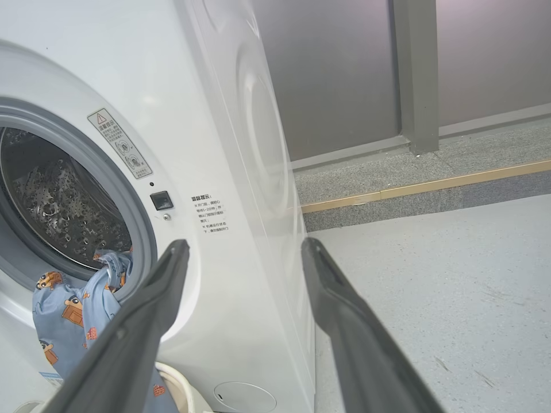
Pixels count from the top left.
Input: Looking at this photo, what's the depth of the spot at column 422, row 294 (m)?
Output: Around 0.703 metres.
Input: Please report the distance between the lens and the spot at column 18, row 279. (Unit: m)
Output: Around 0.431 metres.
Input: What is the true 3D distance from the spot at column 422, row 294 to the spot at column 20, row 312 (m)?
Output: Around 0.850 metres.
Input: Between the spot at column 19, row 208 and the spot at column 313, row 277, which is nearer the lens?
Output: The spot at column 313, row 277.
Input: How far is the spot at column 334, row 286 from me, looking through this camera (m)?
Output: Around 0.084 metres.
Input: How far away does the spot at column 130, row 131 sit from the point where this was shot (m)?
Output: Around 0.287 metres.
